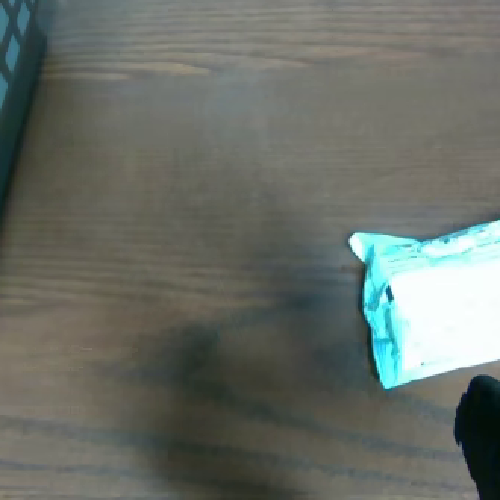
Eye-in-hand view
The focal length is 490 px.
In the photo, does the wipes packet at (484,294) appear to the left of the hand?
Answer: No
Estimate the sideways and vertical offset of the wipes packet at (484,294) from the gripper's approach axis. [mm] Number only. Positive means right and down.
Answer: 128, 62
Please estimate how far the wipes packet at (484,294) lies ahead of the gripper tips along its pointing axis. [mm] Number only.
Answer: 129
